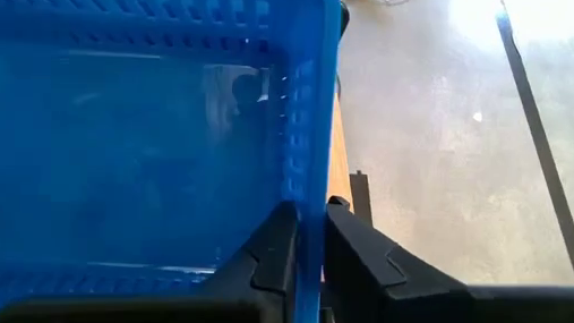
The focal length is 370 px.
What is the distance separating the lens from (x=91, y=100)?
156 millimetres

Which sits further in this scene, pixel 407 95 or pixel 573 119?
pixel 573 119

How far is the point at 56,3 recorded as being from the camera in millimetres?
115

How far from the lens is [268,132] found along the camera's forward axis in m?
0.163

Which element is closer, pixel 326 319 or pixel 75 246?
pixel 75 246

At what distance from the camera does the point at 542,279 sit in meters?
1.363

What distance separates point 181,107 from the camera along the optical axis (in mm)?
159

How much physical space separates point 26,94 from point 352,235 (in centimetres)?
15.2

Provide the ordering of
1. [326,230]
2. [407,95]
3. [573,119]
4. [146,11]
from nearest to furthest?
[326,230] < [146,11] < [407,95] < [573,119]

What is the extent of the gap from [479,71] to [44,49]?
1795 millimetres

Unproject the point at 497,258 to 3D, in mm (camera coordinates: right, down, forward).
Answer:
(760, 351, 1347)

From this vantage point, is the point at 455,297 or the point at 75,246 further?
the point at 75,246

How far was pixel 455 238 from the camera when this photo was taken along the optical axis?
1.333 metres

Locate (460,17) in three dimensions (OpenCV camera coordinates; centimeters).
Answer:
(81.2, -67.6, 172.1)

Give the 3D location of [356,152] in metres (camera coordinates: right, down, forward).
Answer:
(0.252, -0.034, 1.354)

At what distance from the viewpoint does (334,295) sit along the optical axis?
3.52 inches

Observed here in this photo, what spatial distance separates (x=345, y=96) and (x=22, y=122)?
133.7 centimetres

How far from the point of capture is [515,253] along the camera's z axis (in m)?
1.373

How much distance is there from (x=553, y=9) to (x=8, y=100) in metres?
2.411

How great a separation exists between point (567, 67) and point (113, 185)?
2200 millimetres

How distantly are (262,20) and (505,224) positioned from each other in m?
1.552

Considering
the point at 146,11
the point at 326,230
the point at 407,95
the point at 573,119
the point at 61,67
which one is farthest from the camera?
the point at 573,119

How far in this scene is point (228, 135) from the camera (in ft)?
0.534
